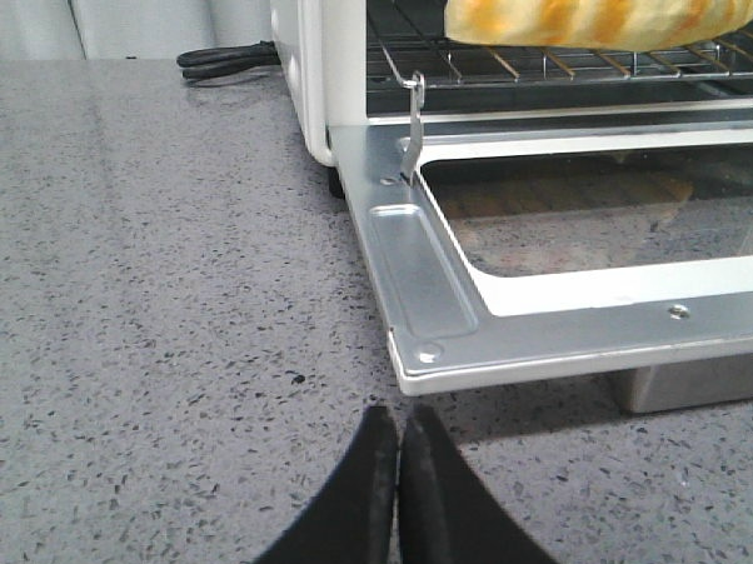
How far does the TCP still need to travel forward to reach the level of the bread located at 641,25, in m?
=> 0.173 metres.
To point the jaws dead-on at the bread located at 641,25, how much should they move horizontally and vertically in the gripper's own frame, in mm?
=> Right by 100 millimetres and up by 78 millimetres.
